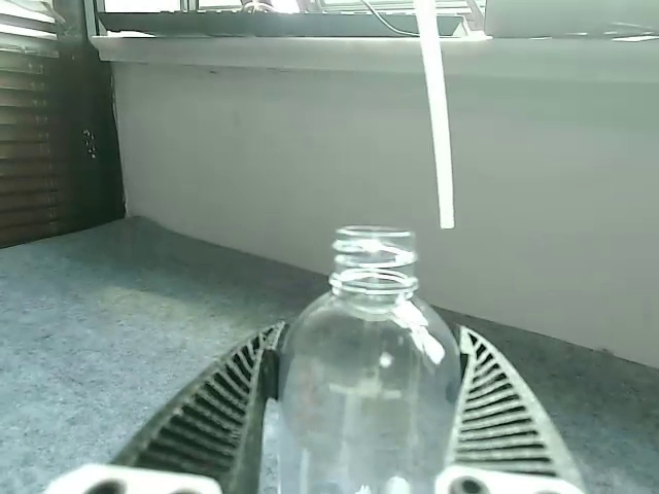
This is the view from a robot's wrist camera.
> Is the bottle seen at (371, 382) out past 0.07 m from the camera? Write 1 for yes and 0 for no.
1
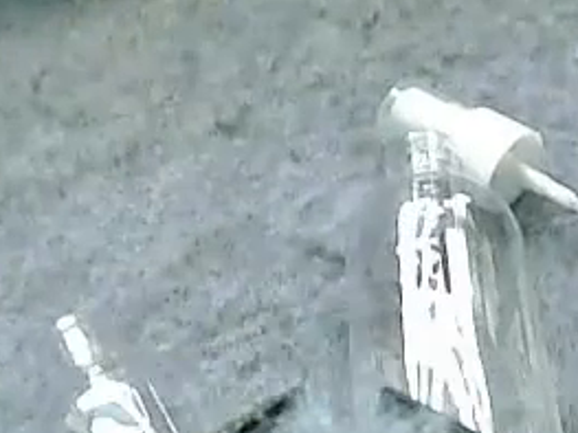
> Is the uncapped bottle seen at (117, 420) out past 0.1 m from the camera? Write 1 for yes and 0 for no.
1
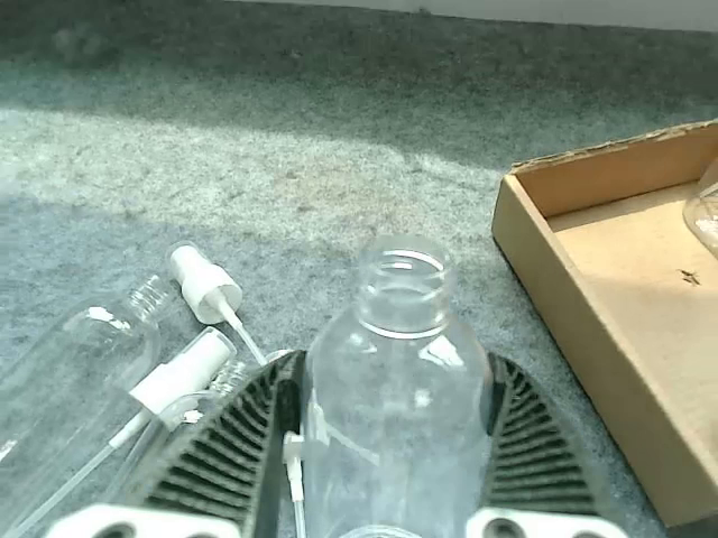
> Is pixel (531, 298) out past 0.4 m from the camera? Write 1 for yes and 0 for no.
0
